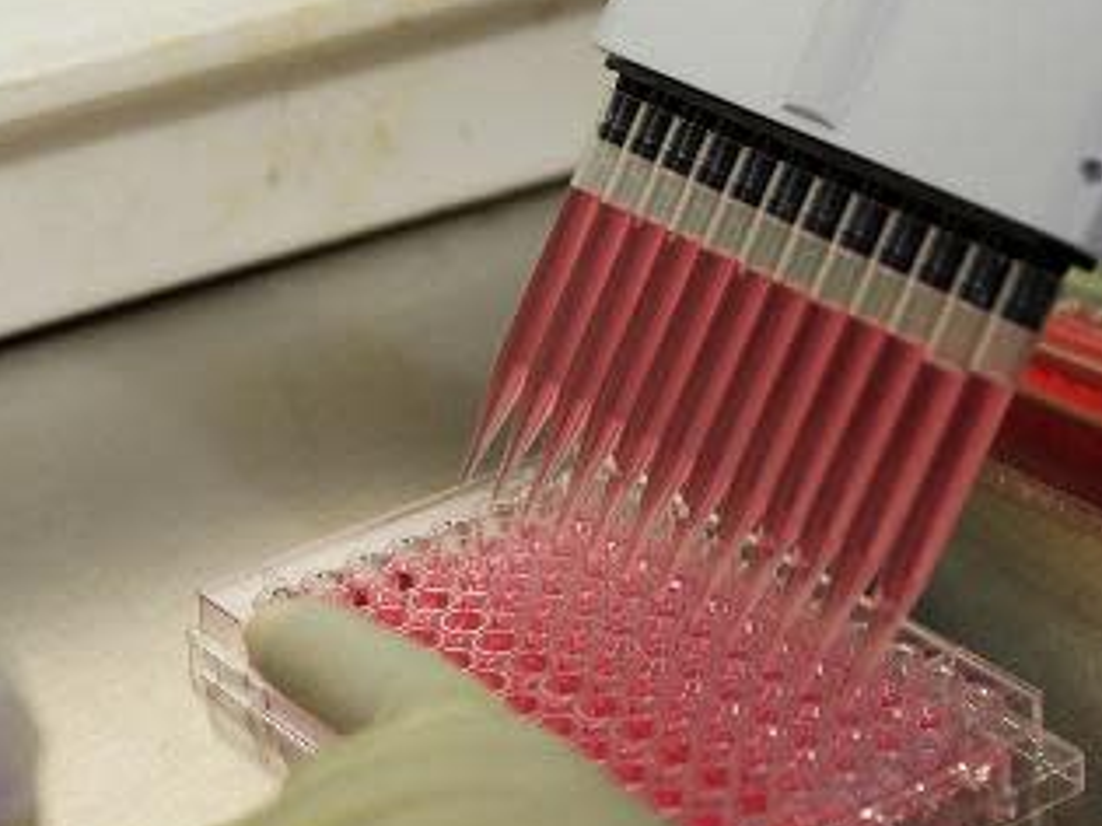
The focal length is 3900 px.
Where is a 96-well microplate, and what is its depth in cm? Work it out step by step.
Pixel: (676, 691)
Edge pixels: (215, 593), (1054, 803)
Size in the image = sqrt((1054 - 215)^2 + (803 - 593)^2) = 865 px
True size ≈ 15.8 cm
Distance from the camera = focal length * true size / size in the image = 3900 * 15.8 / 865 = 71.2 cm
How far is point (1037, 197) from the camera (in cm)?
65.3
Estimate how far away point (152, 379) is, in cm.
86.6
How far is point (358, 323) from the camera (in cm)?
89.5
